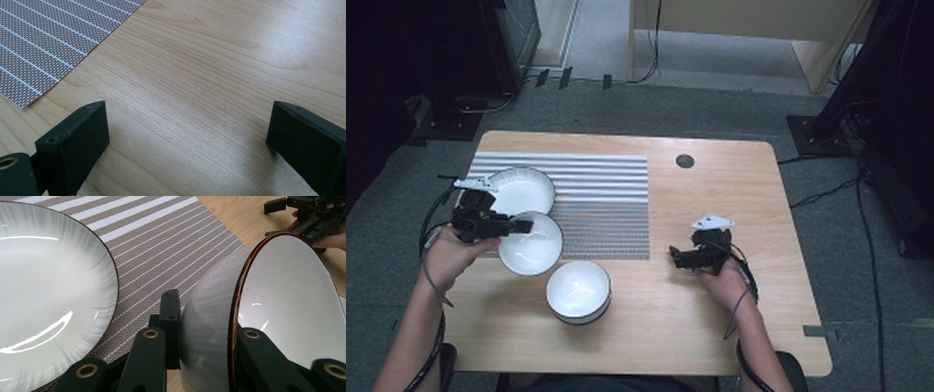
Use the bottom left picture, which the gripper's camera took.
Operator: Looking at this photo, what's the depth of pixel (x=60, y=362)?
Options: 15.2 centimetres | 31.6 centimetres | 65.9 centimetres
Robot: 15.2 centimetres
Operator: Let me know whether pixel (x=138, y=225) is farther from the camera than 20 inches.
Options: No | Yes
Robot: No
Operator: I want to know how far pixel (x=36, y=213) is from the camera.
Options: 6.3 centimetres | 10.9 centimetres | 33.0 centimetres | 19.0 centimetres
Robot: 19.0 centimetres
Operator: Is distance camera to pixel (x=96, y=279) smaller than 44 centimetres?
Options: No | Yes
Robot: Yes
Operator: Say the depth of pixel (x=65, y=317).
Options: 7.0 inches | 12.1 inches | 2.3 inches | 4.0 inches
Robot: 7.0 inches
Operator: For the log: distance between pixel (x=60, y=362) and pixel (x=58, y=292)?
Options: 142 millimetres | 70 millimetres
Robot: 70 millimetres
